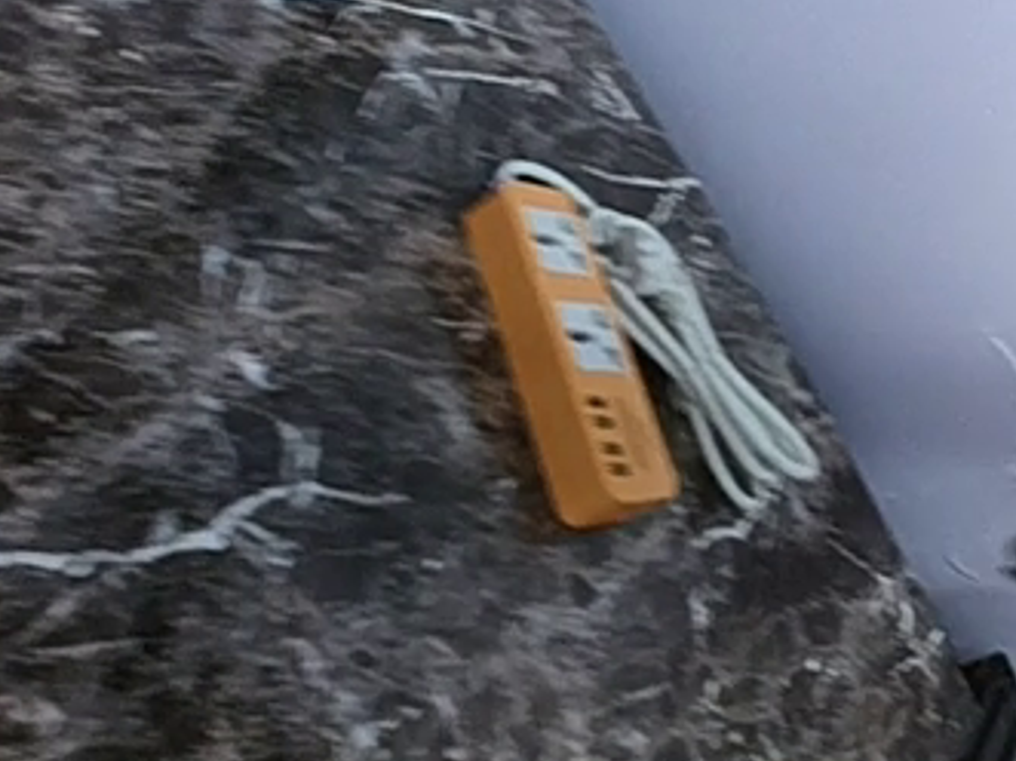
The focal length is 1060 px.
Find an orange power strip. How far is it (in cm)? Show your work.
Position in the image: (593, 418)
Endpoints: (506, 181), (625, 520)
Span in the image = √((625 − 506)² + (520 − 181)²) = 359 px
Actual span ≈ 16.3 cm
Depth = focal length × actual span / span in the image = 1060 × 16.3 / 359 = 48.1 cm
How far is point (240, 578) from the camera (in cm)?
33.4
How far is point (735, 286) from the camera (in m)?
0.65
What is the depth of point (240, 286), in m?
0.39
